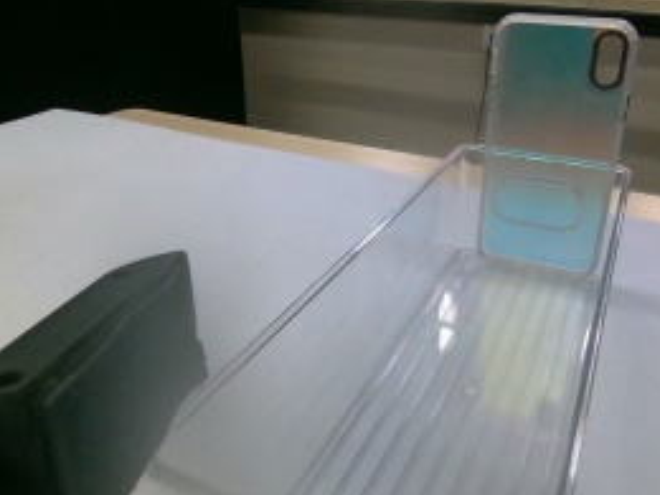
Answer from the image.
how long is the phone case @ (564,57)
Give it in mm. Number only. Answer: 142
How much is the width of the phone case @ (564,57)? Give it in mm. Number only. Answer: 74
